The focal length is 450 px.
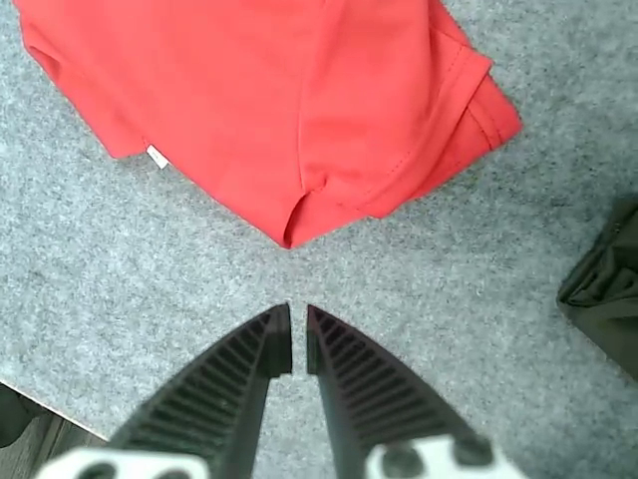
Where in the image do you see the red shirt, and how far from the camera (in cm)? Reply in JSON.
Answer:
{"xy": [268, 99], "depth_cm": 20.5}

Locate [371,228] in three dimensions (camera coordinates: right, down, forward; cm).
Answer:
(2.9, -0.7, 24.6)

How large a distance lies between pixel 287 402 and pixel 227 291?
0.242 feet

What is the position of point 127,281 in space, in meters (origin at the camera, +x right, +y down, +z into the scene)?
(-0.114, 0.025, 0.270)

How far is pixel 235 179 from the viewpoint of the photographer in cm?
22.0

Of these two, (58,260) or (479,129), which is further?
(58,260)

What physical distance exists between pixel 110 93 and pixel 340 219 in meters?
0.127

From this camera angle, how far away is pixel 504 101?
8.87 inches

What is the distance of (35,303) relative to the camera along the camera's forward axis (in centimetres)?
27.9

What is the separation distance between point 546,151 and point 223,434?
21.5cm

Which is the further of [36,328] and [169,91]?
[36,328]

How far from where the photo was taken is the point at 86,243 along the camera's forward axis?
270 millimetres

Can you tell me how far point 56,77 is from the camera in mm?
251

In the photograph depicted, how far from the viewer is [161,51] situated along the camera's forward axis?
0.203 m

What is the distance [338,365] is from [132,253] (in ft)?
0.656

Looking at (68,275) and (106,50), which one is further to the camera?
(68,275)

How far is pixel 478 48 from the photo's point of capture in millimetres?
230

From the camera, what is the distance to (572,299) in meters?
0.236
